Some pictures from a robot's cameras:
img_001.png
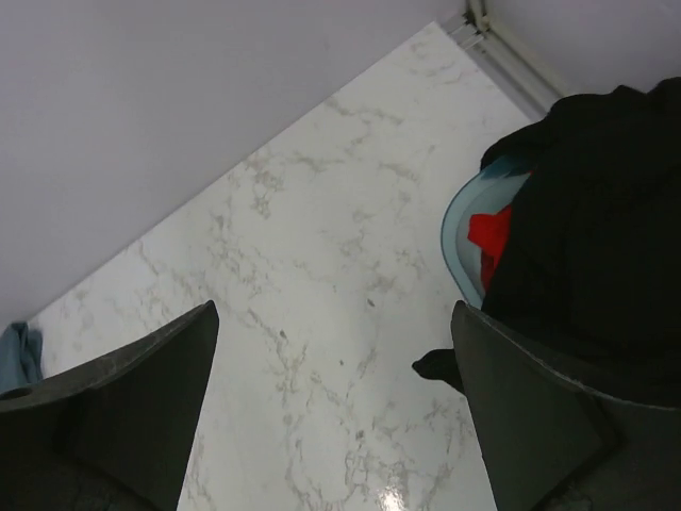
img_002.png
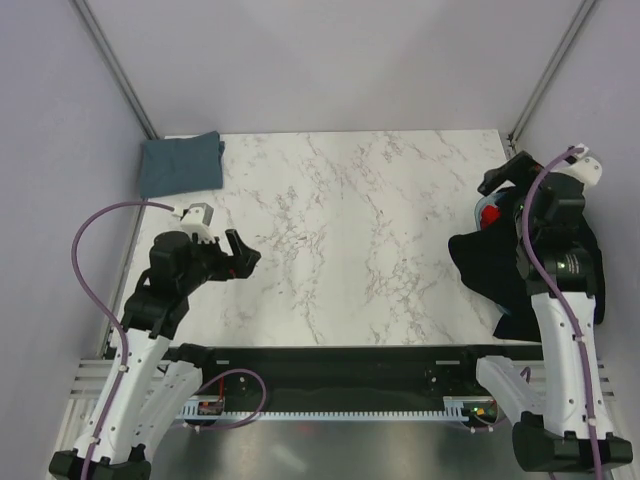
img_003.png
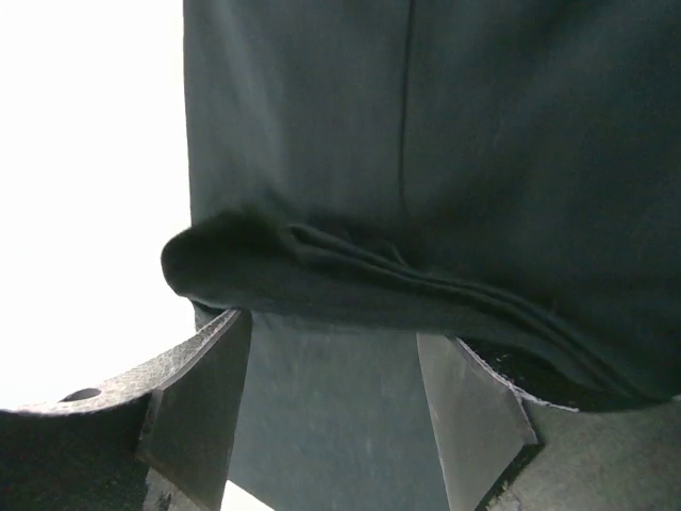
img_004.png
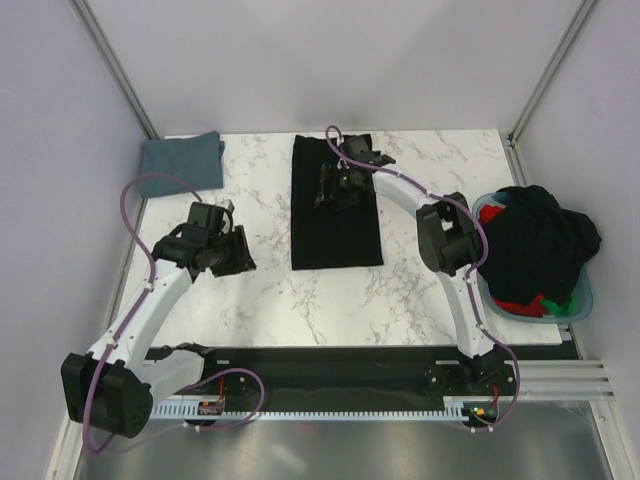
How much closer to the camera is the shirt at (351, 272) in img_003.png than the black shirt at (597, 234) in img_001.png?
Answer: 15.0 cm.
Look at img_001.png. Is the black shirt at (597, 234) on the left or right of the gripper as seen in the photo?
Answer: Right.
